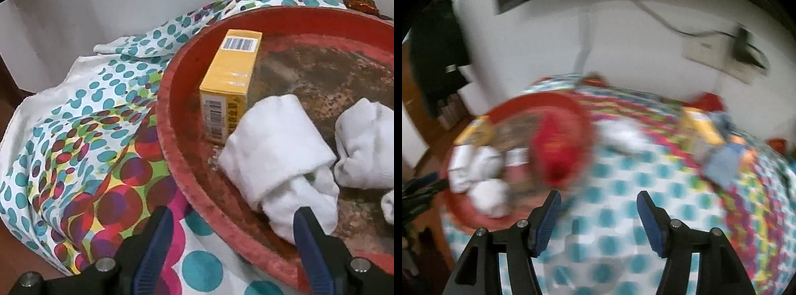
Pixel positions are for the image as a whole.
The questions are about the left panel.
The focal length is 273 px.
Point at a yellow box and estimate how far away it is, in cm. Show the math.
Location: (230, 81)
Edges: (201, 80), (248, 90)
Apparent span = √((248 − 201)² + (90 − 80)²) = 48 px
Real span ≈ 3.1 cm
Depth = focal length × real span / apparent span = 273 × 3.1 / 48 = 17.6 cm
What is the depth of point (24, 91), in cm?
111.4
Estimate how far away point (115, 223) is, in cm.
16.0
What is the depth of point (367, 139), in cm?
15.6
